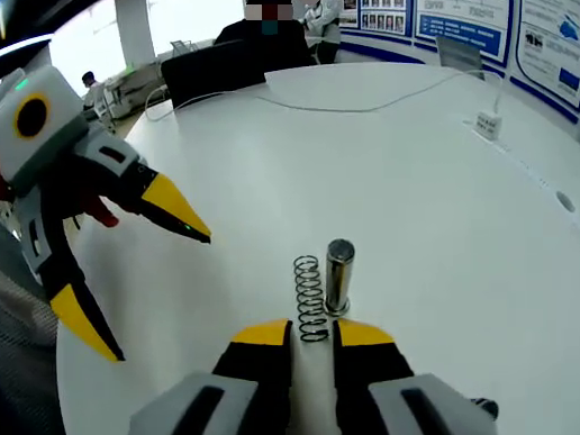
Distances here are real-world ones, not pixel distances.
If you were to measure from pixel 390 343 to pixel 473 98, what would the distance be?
0.610 meters

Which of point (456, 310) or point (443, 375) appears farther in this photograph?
point (456, 310)

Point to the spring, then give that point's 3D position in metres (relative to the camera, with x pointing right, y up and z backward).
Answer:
(309, 297), at (0.011, -0.048, -0.137)

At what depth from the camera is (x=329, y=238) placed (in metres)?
0.167

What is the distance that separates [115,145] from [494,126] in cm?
42.8

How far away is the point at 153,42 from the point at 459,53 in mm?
4430

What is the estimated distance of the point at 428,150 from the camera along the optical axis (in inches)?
9.27

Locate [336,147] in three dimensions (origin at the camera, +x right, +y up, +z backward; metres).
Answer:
(0.051, 0.077, -0.251)

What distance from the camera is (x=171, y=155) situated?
0.288 meters

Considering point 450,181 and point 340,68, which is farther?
point 340,68

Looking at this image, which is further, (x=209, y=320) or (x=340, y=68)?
(x=340, y=68)

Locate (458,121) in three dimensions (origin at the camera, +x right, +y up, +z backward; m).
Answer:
(0.268, 0.155, -0.290)

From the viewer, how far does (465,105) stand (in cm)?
35.2

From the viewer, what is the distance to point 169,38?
9.316 ft

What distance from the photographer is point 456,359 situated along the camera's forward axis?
0.093m

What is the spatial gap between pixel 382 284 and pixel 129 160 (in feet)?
0.569

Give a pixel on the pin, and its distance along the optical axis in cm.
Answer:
[338,274], 9.7 cm

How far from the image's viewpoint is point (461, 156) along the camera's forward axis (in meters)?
0.222

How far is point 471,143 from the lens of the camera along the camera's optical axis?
0.800ft
